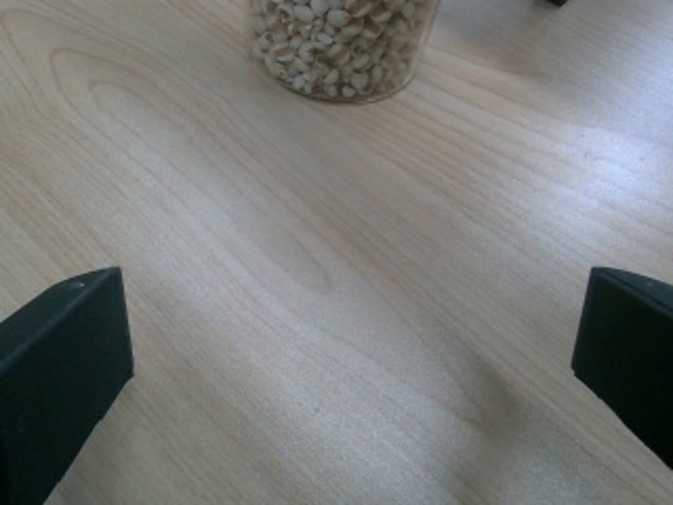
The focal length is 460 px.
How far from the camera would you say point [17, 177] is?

Looks like 125 mm.

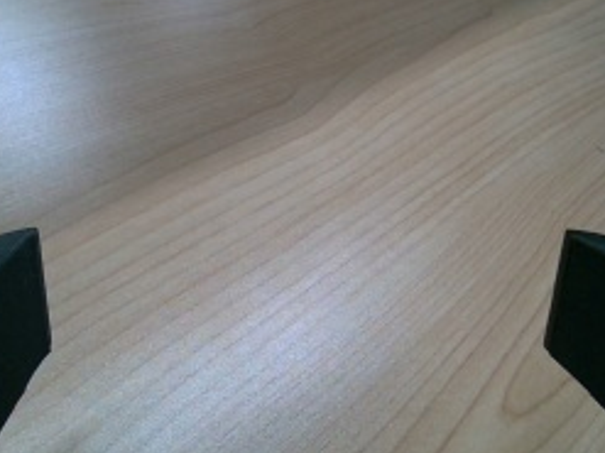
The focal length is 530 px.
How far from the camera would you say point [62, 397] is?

Looks like 126 mm.

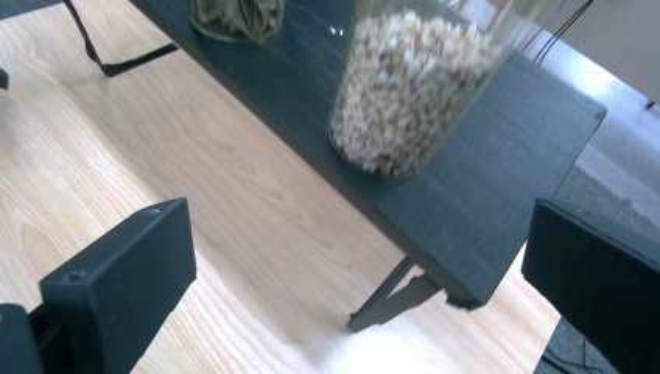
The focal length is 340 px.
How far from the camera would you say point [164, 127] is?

Looks like 436 mm.

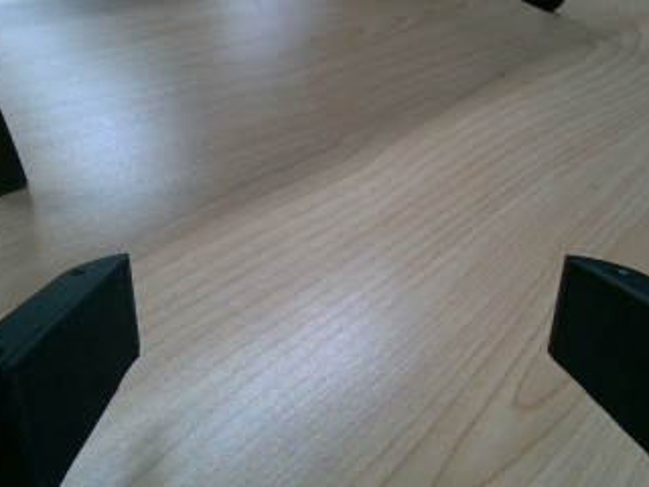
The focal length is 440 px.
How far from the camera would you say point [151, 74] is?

Looks like 233 mm.

